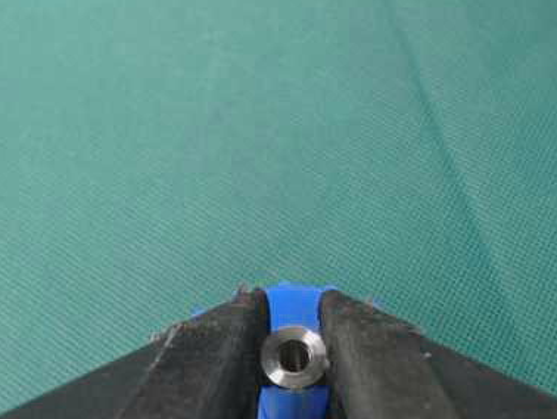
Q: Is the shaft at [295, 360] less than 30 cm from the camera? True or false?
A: True
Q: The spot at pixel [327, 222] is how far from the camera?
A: Around 24.9 cm.
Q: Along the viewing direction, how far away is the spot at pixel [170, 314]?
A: 23.3 cm or so.
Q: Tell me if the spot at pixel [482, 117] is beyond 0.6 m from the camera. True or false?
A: False
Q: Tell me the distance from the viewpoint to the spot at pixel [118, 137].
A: 26.2 cm.
